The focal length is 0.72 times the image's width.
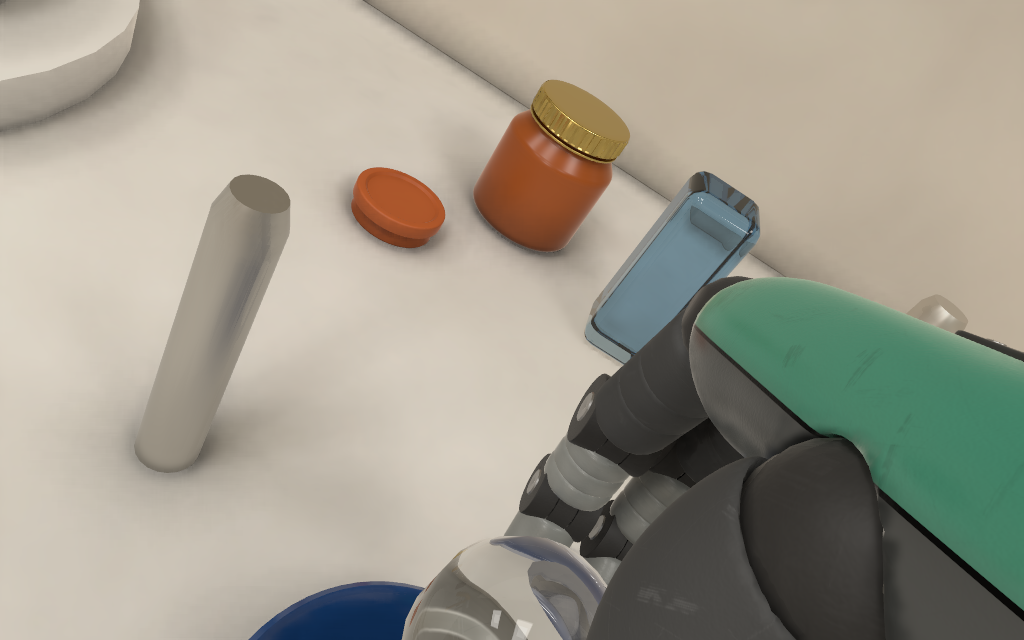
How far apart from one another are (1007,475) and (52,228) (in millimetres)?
381

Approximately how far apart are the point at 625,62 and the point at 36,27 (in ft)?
1.565

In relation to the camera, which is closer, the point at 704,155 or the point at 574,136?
the point at 574,136

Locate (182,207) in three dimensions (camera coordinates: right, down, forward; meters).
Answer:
(-0.176, -0.060, 0.397)

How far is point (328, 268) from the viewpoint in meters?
0.421

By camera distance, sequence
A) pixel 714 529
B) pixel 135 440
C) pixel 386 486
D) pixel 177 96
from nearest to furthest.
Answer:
pixel 714 529 < pixel 135 440 < pixel 386 486 < pixel 177 96

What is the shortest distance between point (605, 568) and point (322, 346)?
209 mm

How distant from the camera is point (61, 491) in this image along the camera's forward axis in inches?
10.38

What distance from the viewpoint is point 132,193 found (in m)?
0.386

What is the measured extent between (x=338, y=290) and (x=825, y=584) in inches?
14.01

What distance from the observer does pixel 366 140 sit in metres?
0.543

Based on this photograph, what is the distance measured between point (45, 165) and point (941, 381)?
0.408 m

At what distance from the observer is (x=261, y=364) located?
0.348 m

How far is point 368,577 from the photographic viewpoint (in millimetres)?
299

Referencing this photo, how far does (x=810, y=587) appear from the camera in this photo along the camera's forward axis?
86 millimetres

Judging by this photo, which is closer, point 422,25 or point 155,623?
point 155,623

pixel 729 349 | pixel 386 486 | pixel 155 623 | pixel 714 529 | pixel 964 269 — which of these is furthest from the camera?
pixel 964 269

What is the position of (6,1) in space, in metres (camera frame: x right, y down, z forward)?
(-0.270, -0.170, 0.398)

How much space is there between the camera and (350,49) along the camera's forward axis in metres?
0.638

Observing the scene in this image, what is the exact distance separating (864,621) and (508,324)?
388 millimetres

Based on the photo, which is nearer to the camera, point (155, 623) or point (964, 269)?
point (155, 623)

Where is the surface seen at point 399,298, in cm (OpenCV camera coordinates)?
(-6.6, -1.3, 43.3)

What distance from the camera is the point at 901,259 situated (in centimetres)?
72.5
